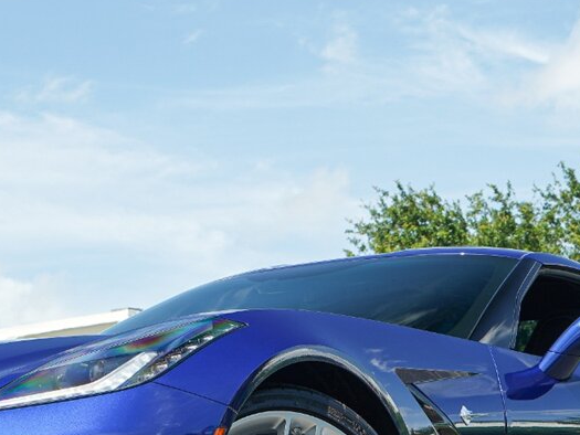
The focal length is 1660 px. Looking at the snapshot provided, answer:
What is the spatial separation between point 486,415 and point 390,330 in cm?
38

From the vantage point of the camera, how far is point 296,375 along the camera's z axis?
4.44 metres

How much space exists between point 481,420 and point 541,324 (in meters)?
1.32

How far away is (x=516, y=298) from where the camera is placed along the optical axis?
5452 mm

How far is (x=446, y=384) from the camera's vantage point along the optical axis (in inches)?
187

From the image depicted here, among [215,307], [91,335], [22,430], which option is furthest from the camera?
[215,307]

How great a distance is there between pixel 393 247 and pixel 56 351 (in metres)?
34.1

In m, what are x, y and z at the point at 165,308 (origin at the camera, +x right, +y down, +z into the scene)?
(-0.43, 0.31, 5.73)

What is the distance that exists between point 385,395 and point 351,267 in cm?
119

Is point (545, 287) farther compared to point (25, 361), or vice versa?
point (545, 287)

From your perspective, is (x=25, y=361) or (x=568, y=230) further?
(x=568, y=230)

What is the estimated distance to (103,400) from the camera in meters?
3.91

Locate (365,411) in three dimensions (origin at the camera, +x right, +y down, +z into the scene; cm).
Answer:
(20, 53, 455)

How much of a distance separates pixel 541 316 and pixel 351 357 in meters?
1.70

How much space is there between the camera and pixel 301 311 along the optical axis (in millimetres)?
4536

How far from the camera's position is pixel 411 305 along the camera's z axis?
17.2 feet

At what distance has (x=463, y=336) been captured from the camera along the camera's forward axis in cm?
514

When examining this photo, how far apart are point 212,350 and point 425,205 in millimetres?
33783

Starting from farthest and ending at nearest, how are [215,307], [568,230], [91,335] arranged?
[568,230] > [215,307] > [91,335]

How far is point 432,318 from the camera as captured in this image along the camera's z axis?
518 cm

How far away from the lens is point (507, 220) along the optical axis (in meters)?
36.1

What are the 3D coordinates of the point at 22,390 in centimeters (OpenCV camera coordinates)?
(-64, 41, 398)
